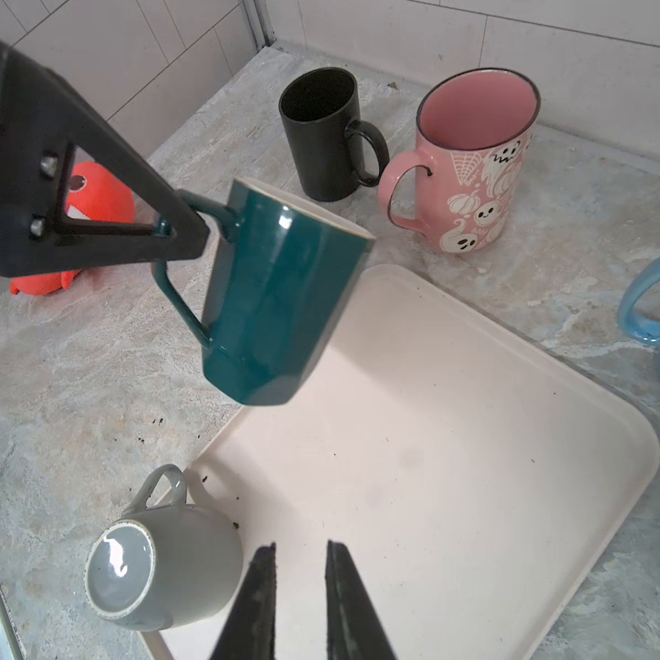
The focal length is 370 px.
[request] If the two were slid sideways, each keeping its distance from the camera, until they overlapped in the picture, which of the teal handle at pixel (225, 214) or the pink mug at pixel (478, 113) would be partly hidden?
a: the teal handle
b: the pink mug
[reply] b
[request] If you packed items into a bag while scanning the picture left to right, would the pink mug at pixel (478, 113) go in after the dark green mug at pixel (291, 253)?
a: no
b: yes
[reply] b
[request] If the image is rotated 180 degrees, which side of the teal handle does the pink mug at pixel (478, 113) end up on: left or right?
a: left
b: right
[reply] a
[request] Viewed in portrait after a clockwise quarter-turn, does the teal handle lie toward the bottom or top?
a: top
b: bottom
[reply] a
